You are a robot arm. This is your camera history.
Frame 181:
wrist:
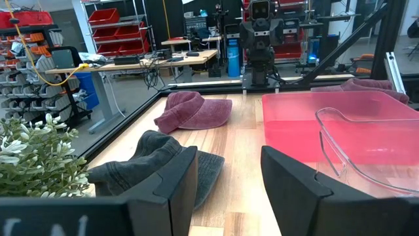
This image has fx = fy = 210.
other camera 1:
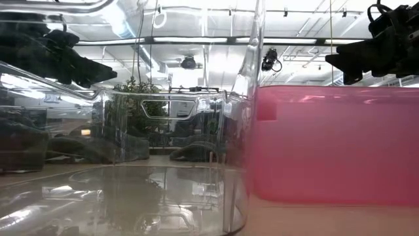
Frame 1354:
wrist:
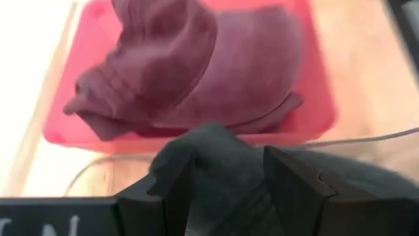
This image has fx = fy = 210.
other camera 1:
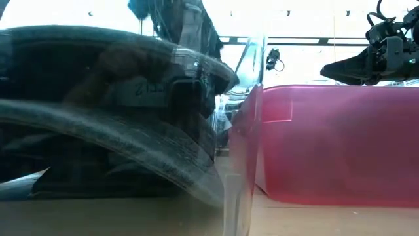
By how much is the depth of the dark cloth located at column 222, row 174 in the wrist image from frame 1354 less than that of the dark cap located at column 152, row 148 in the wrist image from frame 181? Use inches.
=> 10.3 inches.
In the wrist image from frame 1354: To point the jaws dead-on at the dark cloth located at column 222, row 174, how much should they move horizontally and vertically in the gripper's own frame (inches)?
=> Left by 0.2 inches and down by 0.3 inches.
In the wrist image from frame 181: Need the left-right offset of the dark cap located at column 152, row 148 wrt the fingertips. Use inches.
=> Left by 4.5 inches.
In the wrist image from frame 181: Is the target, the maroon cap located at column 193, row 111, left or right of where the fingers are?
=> Left.
